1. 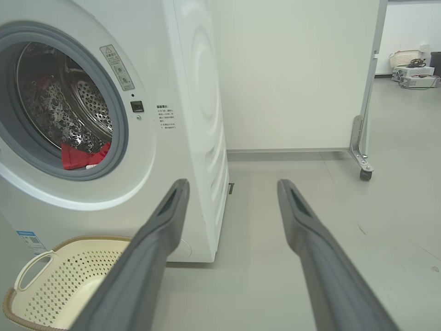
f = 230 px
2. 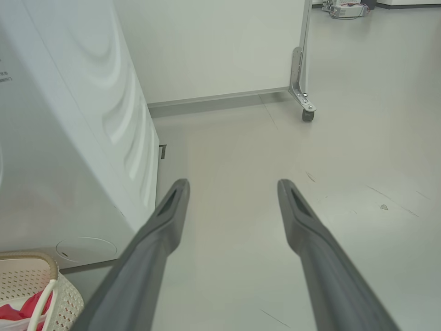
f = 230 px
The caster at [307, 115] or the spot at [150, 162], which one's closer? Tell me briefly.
The spot at [150, 162] is nearer the lens.
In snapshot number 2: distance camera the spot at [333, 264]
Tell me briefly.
It's 64 millimetres away.
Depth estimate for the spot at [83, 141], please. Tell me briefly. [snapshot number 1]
The depth is 700 millimetres.
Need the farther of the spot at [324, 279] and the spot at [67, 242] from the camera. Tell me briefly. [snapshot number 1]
It's the spot at [67, 242].
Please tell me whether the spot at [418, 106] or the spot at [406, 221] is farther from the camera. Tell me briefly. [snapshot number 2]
The spot at [418, 106] is the farther one.
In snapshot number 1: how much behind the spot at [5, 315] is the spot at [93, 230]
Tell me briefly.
Looks like 187 millimetres.
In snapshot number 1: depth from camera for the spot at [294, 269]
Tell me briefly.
Close to 601 millimetres.
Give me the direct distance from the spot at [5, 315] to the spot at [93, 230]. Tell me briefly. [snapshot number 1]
About 229 millimetres apart.
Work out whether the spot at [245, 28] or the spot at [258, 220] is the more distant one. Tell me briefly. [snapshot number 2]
The spot at [245, 28] sits farther back.
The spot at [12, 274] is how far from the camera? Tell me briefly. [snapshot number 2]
403 millimetres, roughly.
